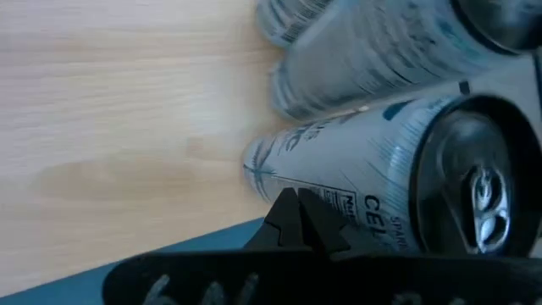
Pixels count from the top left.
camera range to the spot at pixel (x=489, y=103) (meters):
0.089
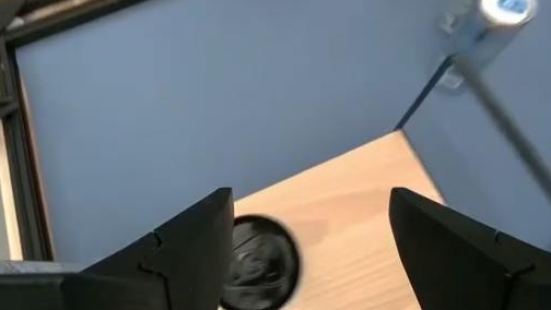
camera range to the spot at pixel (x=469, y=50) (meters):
0.355
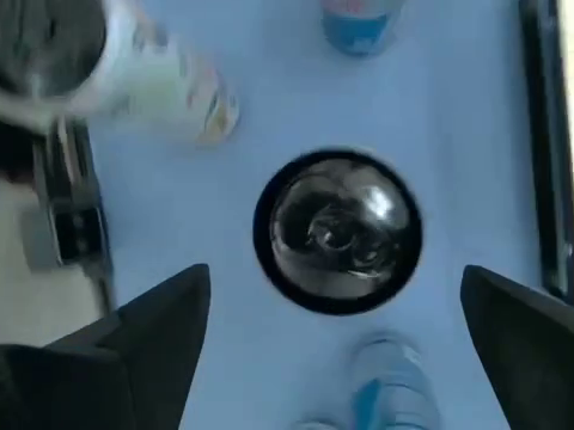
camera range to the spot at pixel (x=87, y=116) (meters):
0.147
